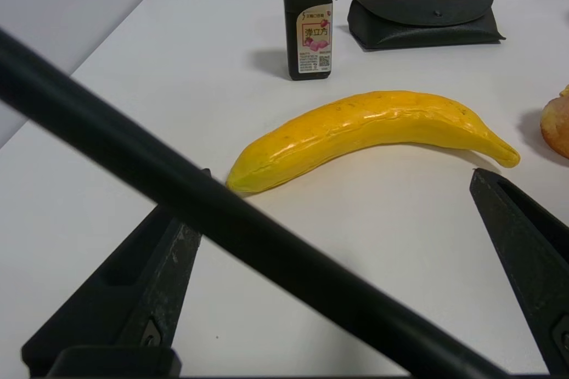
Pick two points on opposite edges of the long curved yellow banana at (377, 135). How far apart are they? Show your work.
True span ≈ 17.0 cm
Endpoints: (244, 148), (485, 125)
Apparent span = √((485 - 244)² + (148 - 125)²) = 242 px
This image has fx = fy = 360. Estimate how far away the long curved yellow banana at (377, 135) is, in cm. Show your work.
Depth = focal length · true span / apparent span = 360 · 17.0 / 242 = 25.3 cm
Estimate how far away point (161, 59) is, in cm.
38.8
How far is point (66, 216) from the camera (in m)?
0.229
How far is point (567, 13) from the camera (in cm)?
46.9
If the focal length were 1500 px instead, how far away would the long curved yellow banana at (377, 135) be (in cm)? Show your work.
Depth = focal length · true span / apparent span = 1500 · 17.0 / 242 = 105.4 cm
